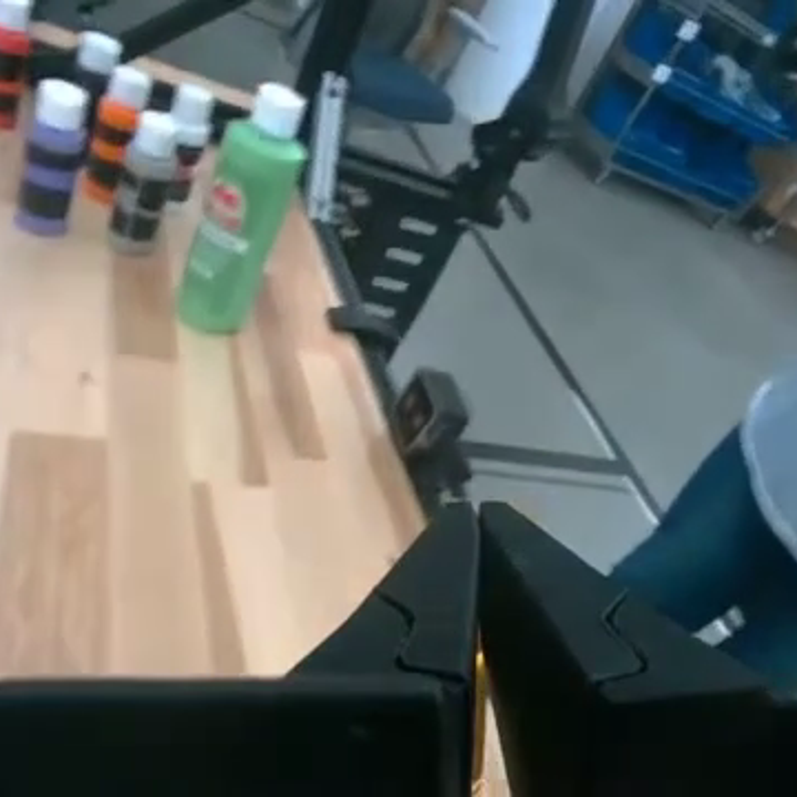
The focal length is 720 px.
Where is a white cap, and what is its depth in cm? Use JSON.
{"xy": [277, 109], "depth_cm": 42.2}
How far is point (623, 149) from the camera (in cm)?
481.5
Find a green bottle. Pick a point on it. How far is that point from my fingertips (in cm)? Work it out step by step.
Where the fingertips would meet: at (489, 530), depth: about 11.0 cm
Green bottle: at (264, 153), depth: about 42.5 cm
Forward = object depth - fingertip depth = 42.5 - 11.0 = 31.5 cm
Right of the fingertips: about -10.4 cm
Down from the fingertips: about -16.8 cm
Straight-line distance = sqrt(forward^2 + right^2 + down^2) = sqrt(31.5^2 + (-10.4)^2 + (-16.8)^2) = 37.2 cm
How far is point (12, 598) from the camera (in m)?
0.302
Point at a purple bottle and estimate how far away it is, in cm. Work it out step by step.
Pixel: (56, 140)
Edge pixels: (41, 233), (67, 82)
Size in pixels = sqrt((67 - 41)^2 + (233 - 82)^2) = 153 px
Real size: about 10.2 cm
Depth = focal length * real size / size in pixels = 720 * 10.2 / 153 = 48.0 cm
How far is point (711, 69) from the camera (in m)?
4.735
